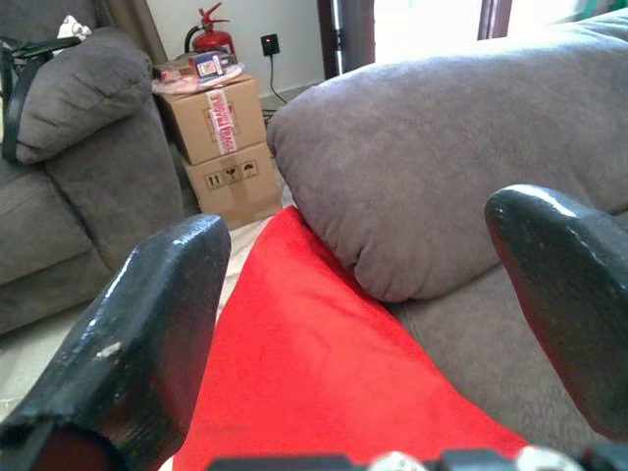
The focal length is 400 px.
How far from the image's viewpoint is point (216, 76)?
3.279 ft

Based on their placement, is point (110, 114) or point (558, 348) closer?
point (558, 348)

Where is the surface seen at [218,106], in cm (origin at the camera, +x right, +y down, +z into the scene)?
(-24.2, -32.3, 100.4)

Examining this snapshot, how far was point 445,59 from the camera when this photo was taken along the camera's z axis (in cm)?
42.5

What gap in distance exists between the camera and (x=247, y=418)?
0.322m

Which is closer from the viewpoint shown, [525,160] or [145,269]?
[145,269]

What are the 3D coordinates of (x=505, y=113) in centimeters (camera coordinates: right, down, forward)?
(18.5, -11.5, 37.6)

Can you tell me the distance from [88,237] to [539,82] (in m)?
0.860

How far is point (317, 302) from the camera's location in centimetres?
32.9

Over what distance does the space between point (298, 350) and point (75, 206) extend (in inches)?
28.27

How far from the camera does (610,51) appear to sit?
44.5 centimetres

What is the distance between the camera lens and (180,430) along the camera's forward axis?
0.071 meters

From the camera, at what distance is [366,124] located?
0.363 meters

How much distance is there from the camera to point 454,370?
0.311m

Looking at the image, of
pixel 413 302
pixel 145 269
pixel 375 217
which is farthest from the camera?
pixel 413 302

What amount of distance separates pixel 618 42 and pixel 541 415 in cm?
44.5

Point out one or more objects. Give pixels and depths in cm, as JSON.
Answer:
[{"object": "armrest", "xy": [432, 167], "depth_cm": 34.4}, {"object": "pillow", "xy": [295, 363], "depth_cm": 29.4}]

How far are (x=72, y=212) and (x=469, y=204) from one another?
2.582 ft
